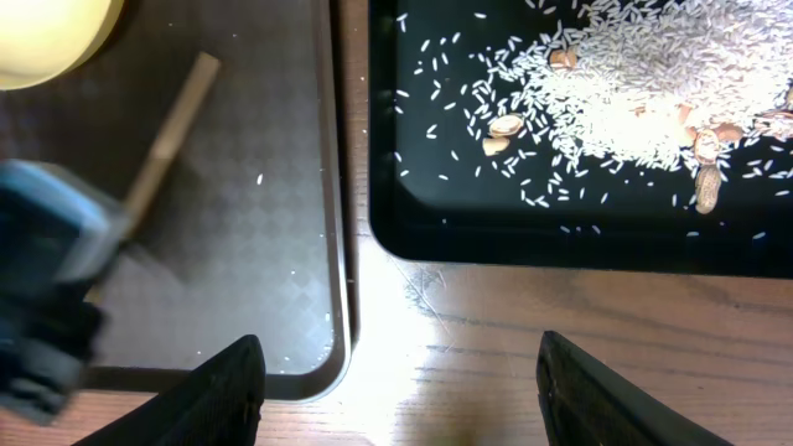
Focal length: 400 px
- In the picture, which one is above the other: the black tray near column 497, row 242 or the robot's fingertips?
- the black tray near column 497, row 242
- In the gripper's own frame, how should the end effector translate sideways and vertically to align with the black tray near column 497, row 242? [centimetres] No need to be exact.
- right 6 cm, down 5 cm
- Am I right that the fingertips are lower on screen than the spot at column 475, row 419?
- no
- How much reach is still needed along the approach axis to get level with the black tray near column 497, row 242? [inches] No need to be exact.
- roughly 6 in
